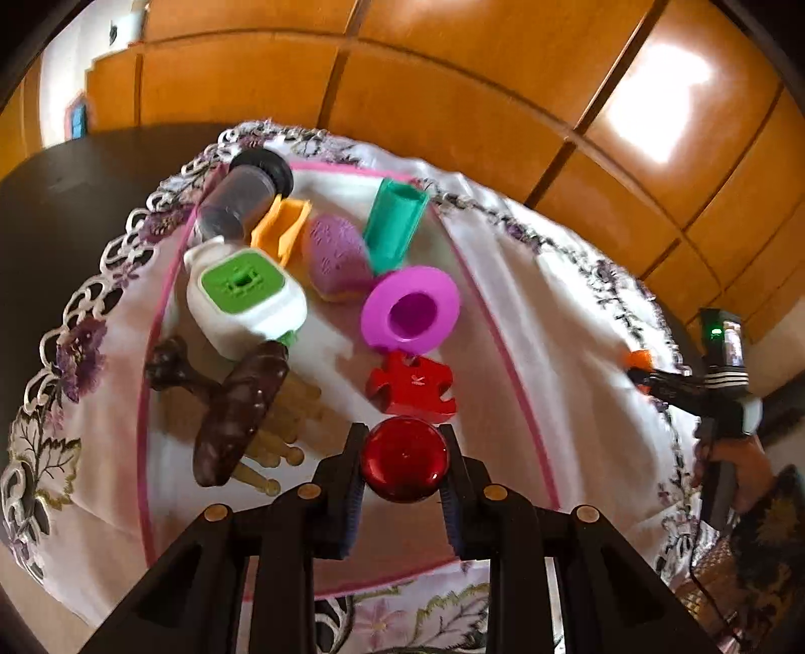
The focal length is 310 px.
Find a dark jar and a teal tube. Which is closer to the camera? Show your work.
Dark jar: pixel (241, 198), depth ≈ 16.3 cm
Teal tube: pixel (395, 224), depth ≈ 19.8 cm
Comparison: 16.3 < 19.8
Closer to the camera: dark jar
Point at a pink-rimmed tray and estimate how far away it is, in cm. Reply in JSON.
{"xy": [504, 363], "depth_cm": 17.4}
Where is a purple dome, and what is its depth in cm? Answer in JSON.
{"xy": [335, 256], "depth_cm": 17.7}
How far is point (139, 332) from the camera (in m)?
0.135
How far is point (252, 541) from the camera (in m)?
0.061
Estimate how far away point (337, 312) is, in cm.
18.5
